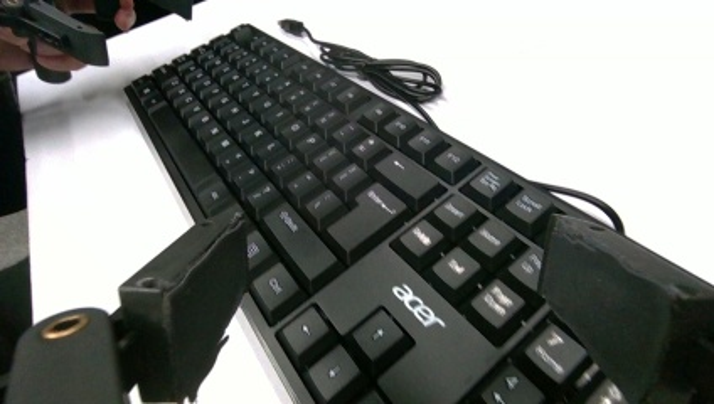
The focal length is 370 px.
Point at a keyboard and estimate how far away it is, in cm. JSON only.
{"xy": [398, 310], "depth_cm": 13.5}
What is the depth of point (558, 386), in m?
0.106
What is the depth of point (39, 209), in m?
0.249
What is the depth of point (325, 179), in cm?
18.7
